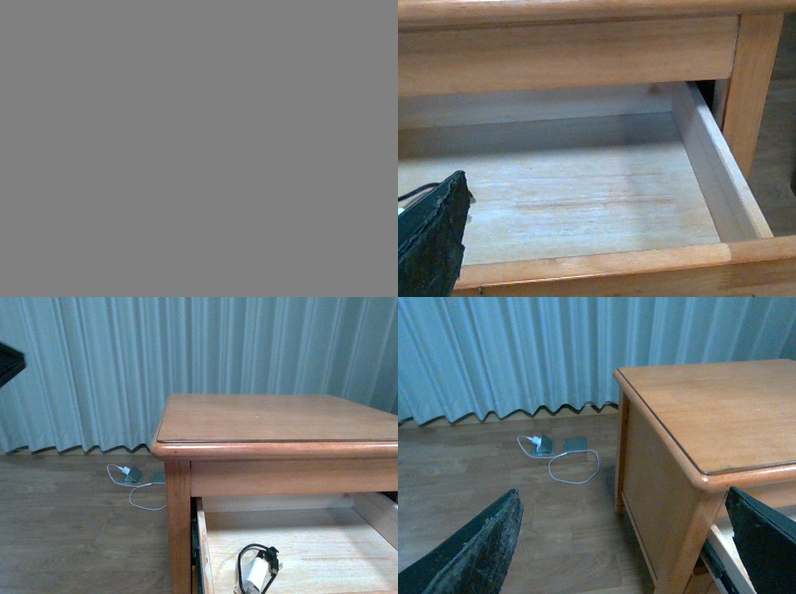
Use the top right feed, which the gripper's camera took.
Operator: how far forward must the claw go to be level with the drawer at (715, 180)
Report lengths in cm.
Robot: The drawer at (715, 180) is 20.8 cm ahead.
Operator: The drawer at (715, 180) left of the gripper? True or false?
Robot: false
